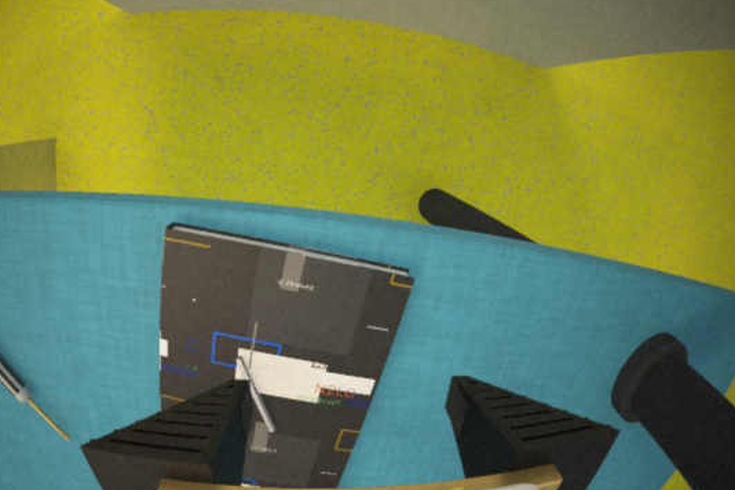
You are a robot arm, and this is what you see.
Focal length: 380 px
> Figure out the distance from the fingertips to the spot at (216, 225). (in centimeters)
13.5
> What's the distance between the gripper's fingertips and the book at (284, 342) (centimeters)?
11.3
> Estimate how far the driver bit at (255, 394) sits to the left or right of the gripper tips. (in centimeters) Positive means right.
-5.0
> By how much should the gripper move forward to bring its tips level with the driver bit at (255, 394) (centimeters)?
9.7
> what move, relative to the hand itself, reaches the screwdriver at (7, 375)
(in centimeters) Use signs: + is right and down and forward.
[-27.0, 8.6, 10.3]
